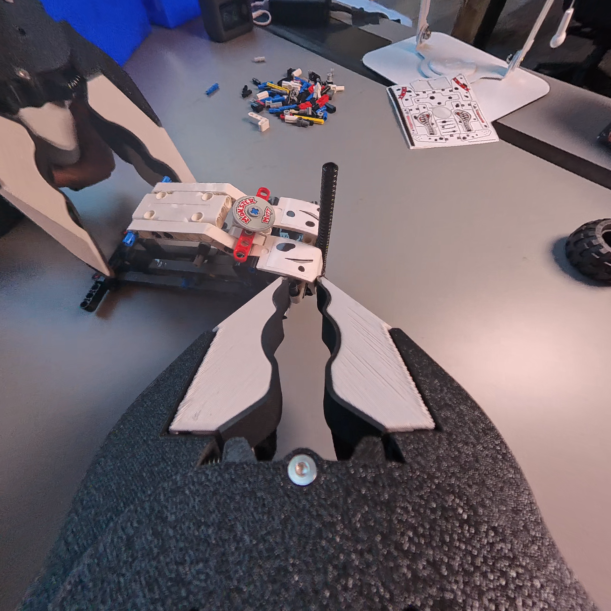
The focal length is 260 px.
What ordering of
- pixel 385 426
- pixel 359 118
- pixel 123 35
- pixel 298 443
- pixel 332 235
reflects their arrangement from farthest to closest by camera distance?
pixel 123 35 > pixel 359 118 > pixel 332 235 > pixel 298 443 > pixel 385 426

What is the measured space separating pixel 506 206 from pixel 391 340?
10.34 inches

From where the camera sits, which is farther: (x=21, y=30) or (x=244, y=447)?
(x=21, y=30)

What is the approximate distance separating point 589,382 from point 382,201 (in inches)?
8.60

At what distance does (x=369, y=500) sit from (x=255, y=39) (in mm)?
625

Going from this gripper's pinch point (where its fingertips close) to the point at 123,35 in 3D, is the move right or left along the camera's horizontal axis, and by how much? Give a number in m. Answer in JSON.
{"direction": "left", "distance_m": 0.277}

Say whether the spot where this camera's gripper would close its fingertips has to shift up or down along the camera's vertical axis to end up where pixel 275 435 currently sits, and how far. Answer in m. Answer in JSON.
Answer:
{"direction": "down", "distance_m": 0.102}

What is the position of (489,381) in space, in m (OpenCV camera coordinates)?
(0.132, 0.054, 0.184)

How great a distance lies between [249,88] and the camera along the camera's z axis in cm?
36.5

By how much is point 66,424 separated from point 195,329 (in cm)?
10.3

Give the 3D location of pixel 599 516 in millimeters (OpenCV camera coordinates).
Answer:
(171, 123, 149)

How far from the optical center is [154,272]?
0.680ft

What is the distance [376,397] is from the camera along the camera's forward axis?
0.071 meters

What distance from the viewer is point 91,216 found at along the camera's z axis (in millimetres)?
263

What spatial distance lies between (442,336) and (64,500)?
27.6cm

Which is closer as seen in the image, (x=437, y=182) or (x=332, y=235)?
(x=332, y=235)

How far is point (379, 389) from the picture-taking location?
73mm

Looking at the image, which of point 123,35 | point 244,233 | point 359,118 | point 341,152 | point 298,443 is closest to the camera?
point 244,233

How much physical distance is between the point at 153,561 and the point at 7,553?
0.685 feet

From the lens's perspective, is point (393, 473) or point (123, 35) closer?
point (393, 473)

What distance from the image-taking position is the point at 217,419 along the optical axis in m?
0.065

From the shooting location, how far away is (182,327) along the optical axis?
0.207 m

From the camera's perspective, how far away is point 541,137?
303 mm

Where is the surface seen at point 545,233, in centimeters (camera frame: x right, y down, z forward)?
(22.6, -6.8, 24.1)

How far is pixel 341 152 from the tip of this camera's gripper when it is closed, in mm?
224

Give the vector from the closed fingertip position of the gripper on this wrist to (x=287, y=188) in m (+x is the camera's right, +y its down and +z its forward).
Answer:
(-0.020, -0.111, 0.122)

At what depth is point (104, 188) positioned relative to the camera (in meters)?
0.281
